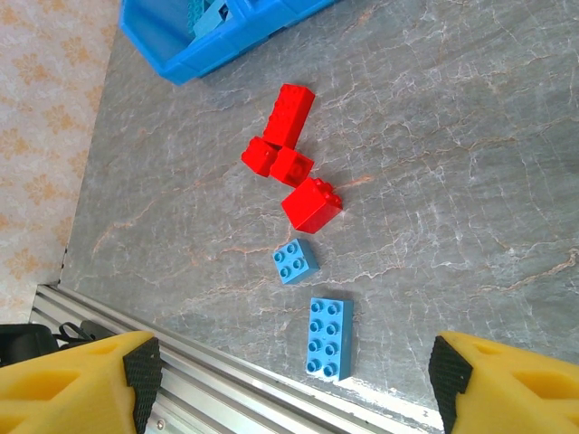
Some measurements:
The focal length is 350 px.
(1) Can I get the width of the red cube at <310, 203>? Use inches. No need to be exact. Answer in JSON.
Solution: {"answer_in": 2}
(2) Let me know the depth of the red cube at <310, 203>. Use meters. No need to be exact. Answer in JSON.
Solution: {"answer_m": 0.31}
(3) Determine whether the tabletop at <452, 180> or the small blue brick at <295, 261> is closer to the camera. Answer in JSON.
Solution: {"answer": "tabletop"}
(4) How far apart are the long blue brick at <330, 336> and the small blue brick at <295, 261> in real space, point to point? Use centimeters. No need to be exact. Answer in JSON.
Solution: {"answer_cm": 7}
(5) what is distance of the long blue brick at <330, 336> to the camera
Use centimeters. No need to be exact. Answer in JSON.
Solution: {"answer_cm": 29}
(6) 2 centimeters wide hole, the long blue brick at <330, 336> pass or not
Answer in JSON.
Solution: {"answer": false}
